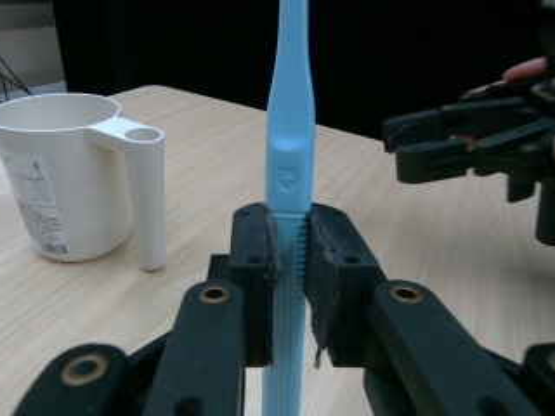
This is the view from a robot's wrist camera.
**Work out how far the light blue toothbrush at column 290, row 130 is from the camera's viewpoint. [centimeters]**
9 centimeters

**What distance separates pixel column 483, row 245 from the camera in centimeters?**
33 centimeters

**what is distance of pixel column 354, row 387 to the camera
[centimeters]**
20 centimeters

